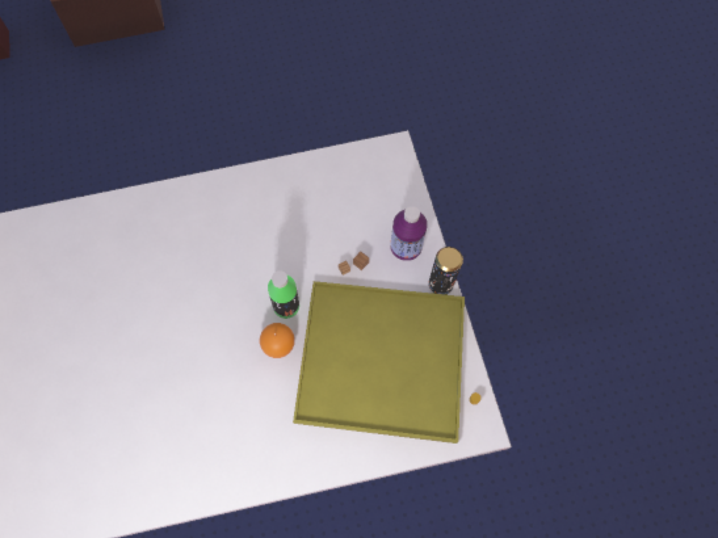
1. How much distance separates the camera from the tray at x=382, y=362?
4.4 feet
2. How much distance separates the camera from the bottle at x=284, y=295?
4.2 feet
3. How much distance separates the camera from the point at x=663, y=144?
8.0 feet
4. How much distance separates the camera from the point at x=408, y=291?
4.6 feet
